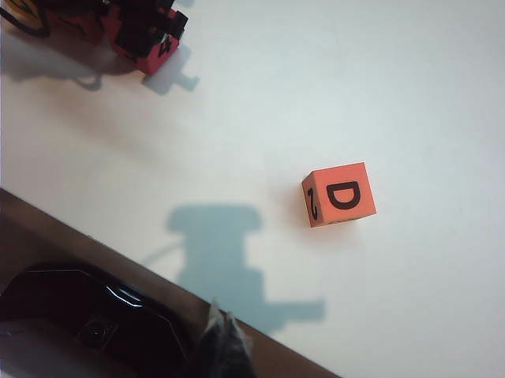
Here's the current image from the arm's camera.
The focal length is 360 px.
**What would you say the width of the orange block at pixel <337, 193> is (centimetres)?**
To grasp the orange block at pixel <337, 193>, the gripper must open about 6.4 centimetres.

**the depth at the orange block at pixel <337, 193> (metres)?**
From where the picture was taken, the orange block at pixel <337, 193> is about 0.334 metres away.

